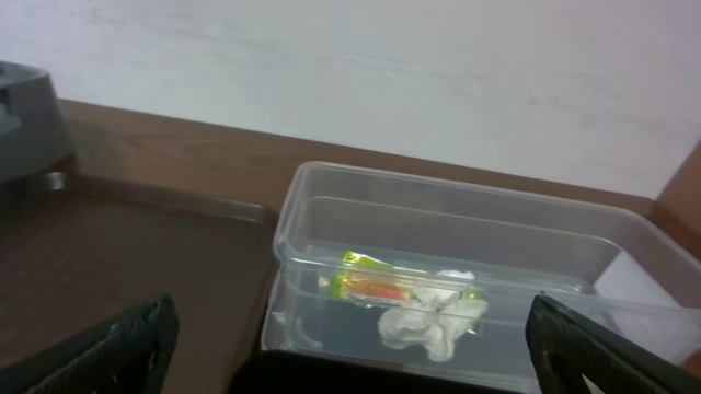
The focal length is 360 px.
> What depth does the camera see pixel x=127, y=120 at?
56.5 centimeters.
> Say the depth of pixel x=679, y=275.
27.4 centimeters.
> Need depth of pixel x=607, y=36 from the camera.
51.1 centimeters.
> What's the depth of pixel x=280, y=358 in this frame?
21.7 centimeters.
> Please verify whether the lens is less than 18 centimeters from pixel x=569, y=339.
Yes.
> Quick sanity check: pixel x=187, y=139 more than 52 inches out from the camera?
No.
